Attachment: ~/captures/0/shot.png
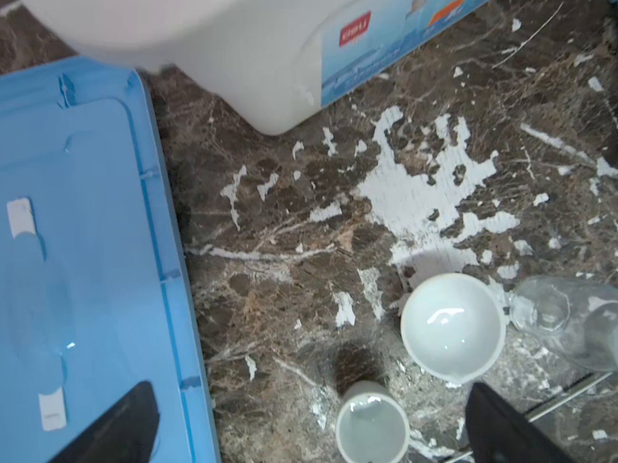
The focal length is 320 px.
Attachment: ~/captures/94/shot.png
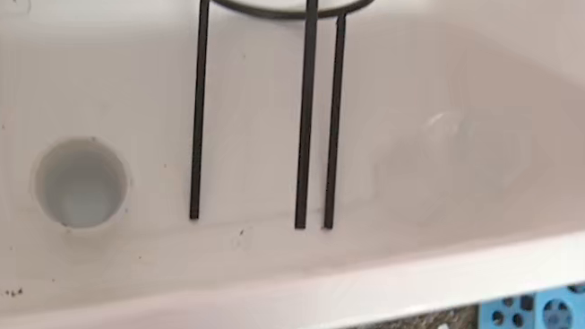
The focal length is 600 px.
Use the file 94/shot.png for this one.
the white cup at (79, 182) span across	4 cm.
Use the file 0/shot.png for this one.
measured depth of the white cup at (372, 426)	21 cm.
